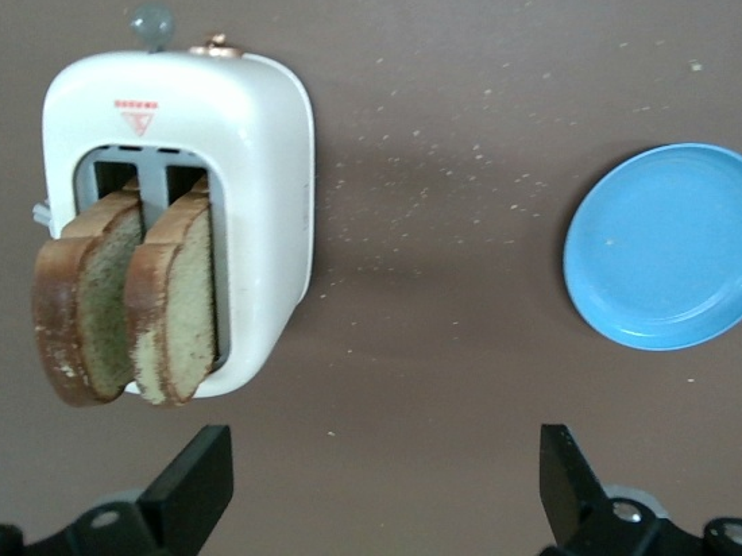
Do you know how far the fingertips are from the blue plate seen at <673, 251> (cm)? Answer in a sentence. The gap between the jaw tips and the blue plate is about 40.8 centimetres.
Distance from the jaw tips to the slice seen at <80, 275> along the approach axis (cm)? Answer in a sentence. The along-axis distance from the fingertips to the slice seen at <80, 275> works out to 9.1 centimetres.
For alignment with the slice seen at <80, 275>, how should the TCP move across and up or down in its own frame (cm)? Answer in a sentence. Along its own axes, the gripper should go toward the slice seen at <80, 275> by 15.6 centimetres left and 3.6 centimetres up.
